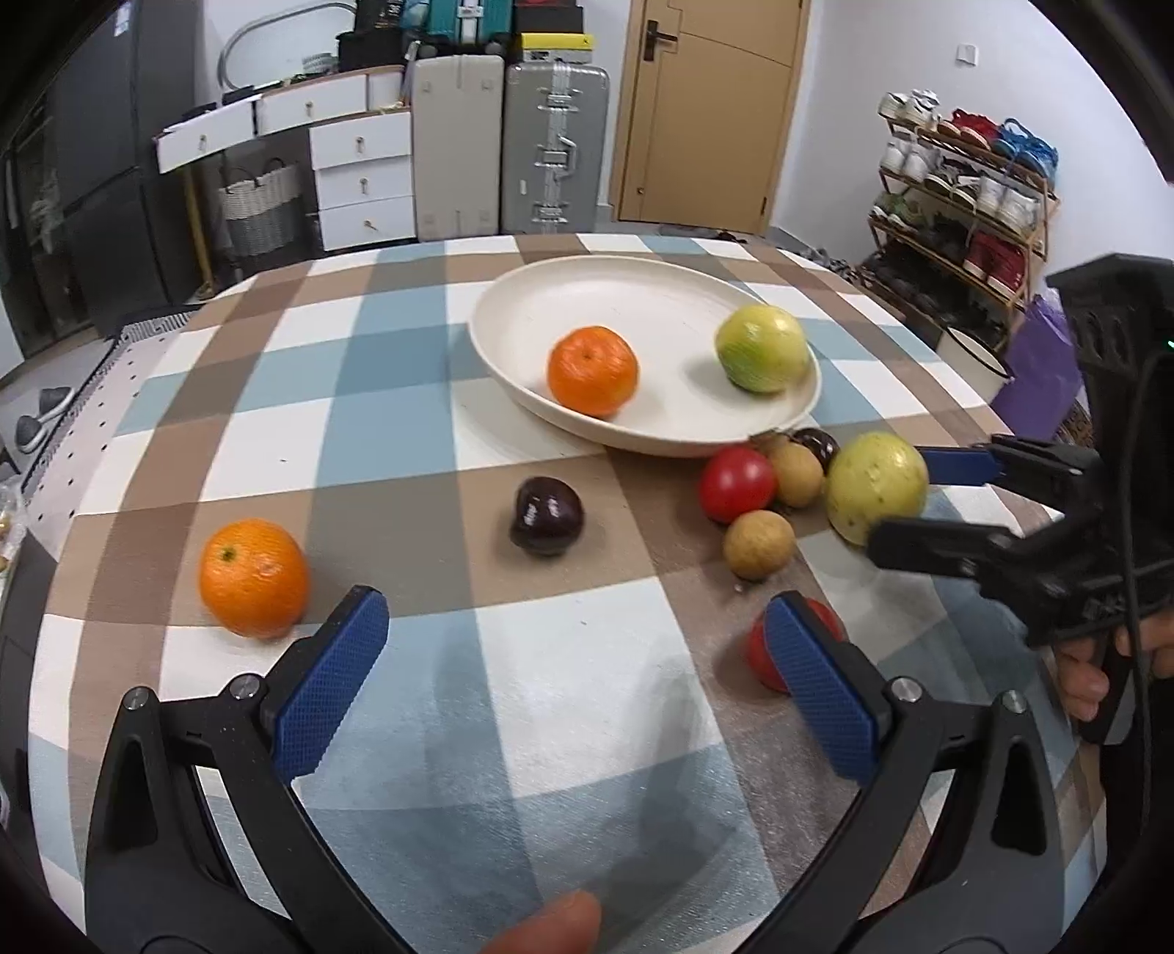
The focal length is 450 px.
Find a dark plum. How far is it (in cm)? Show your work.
Pixel: (547, 514)
Edge pixels: (541, 557), (555, 478)
Size in pixels = √((555 - 541)² + (557 - 478)²) = 80 px
Real size ≈ 3.1 cm
Depth = focal length × real size / size in pixels = 450 × 3.1 / 80 = 17.4 cm
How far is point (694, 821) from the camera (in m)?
0.108
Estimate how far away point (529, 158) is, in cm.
142.7
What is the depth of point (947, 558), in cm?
10.5
